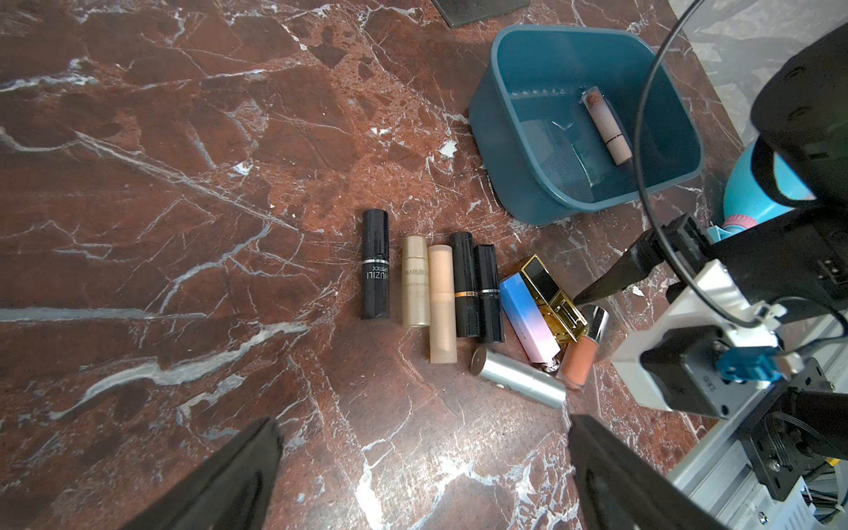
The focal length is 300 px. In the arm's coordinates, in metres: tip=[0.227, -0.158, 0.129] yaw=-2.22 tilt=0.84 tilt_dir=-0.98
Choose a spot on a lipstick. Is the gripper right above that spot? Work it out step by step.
Lipstick: at (375, 217)
Going straight down, the gripper lands at: (361, 396)
Offset right in the picture ~ 0.000 m
Offset up in the picture ~ 0.116 m
Picture right, in the arm's axes = (cos(yaw), sin(yaw)) = (cos(-2.22), sin(-2.22)) = (-0.605, -0.797)
Picture up, in the arm's axes = (-sin(yaw), cos(yaw)) = (0.797, -0.605)
Move = offset right * picture right + offset up * picture up = 0.000 * (-0.605, -0.797) + 0.116 * (0.797, -0.605) = (0.092, -0.070) m
Target = tip + move = (0.227, -0.158) + (0.092, -0.070) = (0.319, -0.228) m
Distance to move = sqrt(0.092**2 + (-0.070)**2) = 0.116 m
Lined up (within 0.02 m)? 0.116 >= 0.02, so no
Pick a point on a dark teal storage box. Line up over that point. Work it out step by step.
Dark teal storage box: at (572, 61)
Going straight down, the gripper lands at: (361, 396)
Offset right in the picture ~ 0.202 m
Offset up in the picture ~ 0.313 m
Picture right, in the arm's axes = (cos(yaw), sin(yaw)) = (cos(-2.22), sin(-2.22)) = (-0.605, -0.797)
Picture up, in the arm's axes = (-sin(yaw), cos(yaw)) = (0.797, -0.605)
Move = offset right * picture right + offset up * picture up = 0.202 * (-0.605, -0.797) + 0.313 * (0.797, -0.605) = (0.127, -0.350) m
Target = tip + move = (0.227, -0.158) + (0.127, -0.350) = (0.354, -0.508) m
Distance to move = sqrt(0.127**2 + (-0.350)**2) = 0.372 m
Lined up already (within 0.02 m)? 0.372 >= 0.02, so no
